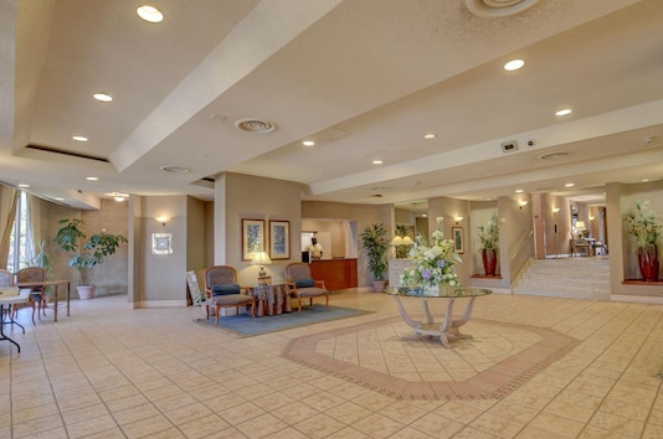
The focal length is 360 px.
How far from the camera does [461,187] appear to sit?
919 centimetres

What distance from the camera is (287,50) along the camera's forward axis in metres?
2.72

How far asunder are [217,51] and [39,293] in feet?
24.4

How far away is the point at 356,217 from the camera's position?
11.8 metres

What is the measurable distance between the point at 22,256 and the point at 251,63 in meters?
10.5

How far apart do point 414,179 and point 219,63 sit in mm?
5153

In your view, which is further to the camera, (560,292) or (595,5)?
(560,292)

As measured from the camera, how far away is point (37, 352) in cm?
516

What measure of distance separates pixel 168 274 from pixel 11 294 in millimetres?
4363

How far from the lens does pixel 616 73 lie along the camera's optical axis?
11.7 feet

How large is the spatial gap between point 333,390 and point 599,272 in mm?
9694

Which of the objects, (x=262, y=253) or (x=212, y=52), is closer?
(x=212, y=52)

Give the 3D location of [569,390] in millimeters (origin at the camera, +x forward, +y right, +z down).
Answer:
(3175, 2180, 1564)

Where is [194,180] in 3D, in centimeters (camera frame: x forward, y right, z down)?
(755, -279, -80)

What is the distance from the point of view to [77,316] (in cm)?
818

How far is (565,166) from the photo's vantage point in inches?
282

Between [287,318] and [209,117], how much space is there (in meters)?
4.23

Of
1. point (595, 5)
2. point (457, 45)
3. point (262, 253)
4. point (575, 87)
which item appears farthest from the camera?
point (262, 253)

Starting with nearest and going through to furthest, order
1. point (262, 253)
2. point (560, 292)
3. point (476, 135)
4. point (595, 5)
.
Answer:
point (595, 5) → point (476, 135) → point (262, 253) → point (560, 292)

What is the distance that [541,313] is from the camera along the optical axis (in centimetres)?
688

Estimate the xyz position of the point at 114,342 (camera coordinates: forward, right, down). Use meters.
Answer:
(5.61, -3.26, 1.87)

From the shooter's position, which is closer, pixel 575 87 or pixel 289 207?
pixel 575 87

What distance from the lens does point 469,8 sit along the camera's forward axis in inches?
88.3
